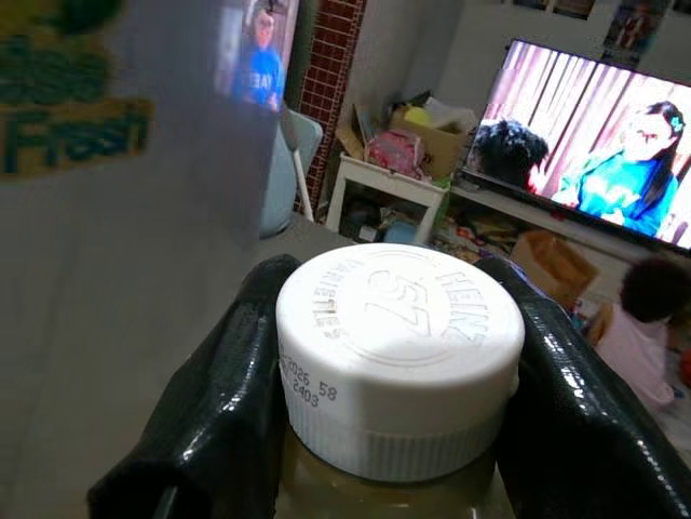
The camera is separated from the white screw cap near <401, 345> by 5.9 centimetres.
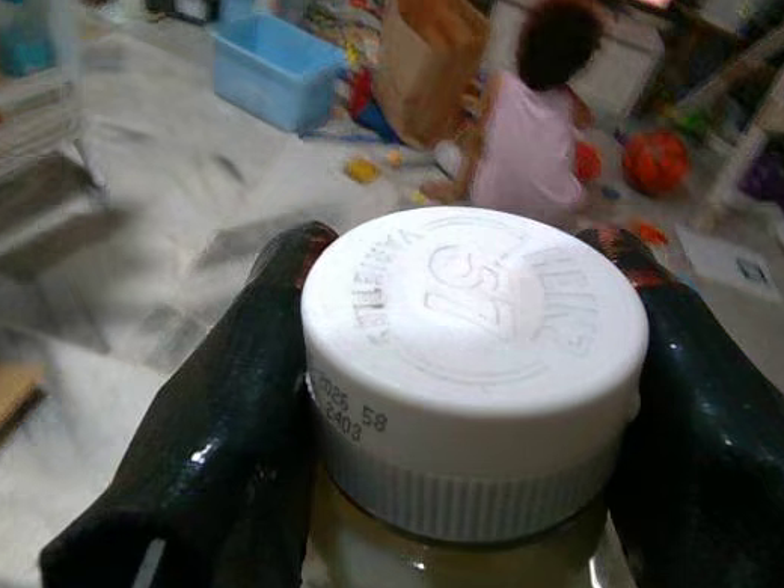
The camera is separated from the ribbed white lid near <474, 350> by 6.0 centimetres.
